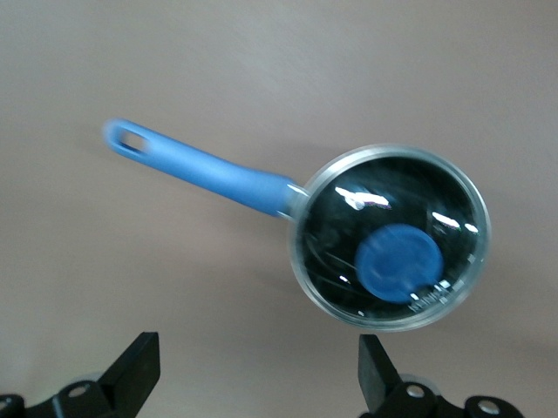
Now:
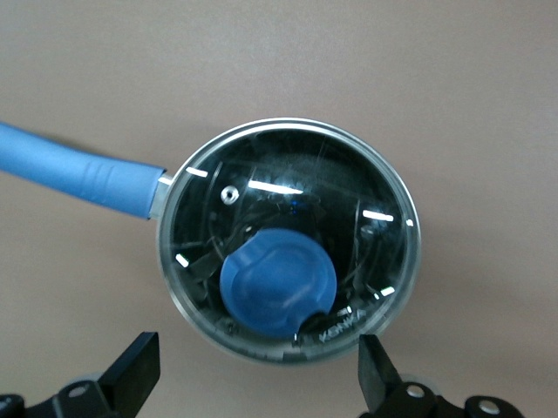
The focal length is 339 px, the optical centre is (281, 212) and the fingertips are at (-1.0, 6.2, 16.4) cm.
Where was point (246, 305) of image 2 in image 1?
[373, 278]
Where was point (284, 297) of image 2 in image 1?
[402, 272]
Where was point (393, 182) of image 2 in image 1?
[472, 194]
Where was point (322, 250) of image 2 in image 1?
[431, 239]
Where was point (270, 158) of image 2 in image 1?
[383, 174]
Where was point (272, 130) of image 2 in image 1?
[387, 153]
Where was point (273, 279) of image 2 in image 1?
[396, 259]
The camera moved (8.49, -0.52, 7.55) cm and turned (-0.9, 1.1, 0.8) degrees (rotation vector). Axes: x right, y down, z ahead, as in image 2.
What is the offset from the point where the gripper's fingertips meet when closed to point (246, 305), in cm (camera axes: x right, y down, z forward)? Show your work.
Match in image 1: (373, 278)
Lens distortion: small
With the camera's turn undone = (373, 278) rotated by (0.9, -1.1, -0.8) degrees = (367, 271)
Shift in x = 367 - 246 = 121 px
Pixels from centre = 367 - 281 = 86 px
Depth = (focal length · move right - pixels from centre · move ahead) / shift = (339 · 8.49 - 86 · 7.55) / 121 = (2878.11 - 649.3) / 121 = 2228.81 / 121 = 18.4 cm
Right of the camera = (x - centre x) · depth / focal length = (246 - 281) · 18.4 / 339 = -1.9 cm
Down from the camera = (y - centre y) · depth / focal length = (305 - 212) · 18.4 / 339 = 5.0 cm
From the fingertips = (right, down, depth) - fingertips = (-1.9, 5.0, 18.4) - (-1.0, 6.2, 16.4) = (-0.9, -1.2, 2.0) cm
Between the fingers? no
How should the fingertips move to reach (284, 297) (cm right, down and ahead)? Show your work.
Match in image 1: (402, 272)
Lens distortion: small
With the camera's turn undone = (402, 272) rotated by (0.9, -1.1, -0.8) degrees = (395, 265)
Shift in x = 395 - 284 = 111 px
Pixels from centre = 395 - 281 = 114 px
Depth = (focal length · move right - pixels from centre · move ahead) / shift = (339 · 8.49 - 114 · 7.55) / 111 = (2878.11 - 860.7) / 111 = 2017.41 / 111 = 18.2 cm
Right of the camera = (x - centre x) · depth / focal length = (284 - 281) · 18.2 / 339 = 0.2 cm
Down from the camera = (y - centre y) · depth / focal length = (297 - 212) · 18.2 / 339 = 4.6 cm
From the fingertips = (right, down, depth) - fingertips = (0.2, 4.6, 18.2) - (-1.0, 6.2, 16.4) = (1.2, -1.6, 1.8) cm
Between the fingers? no
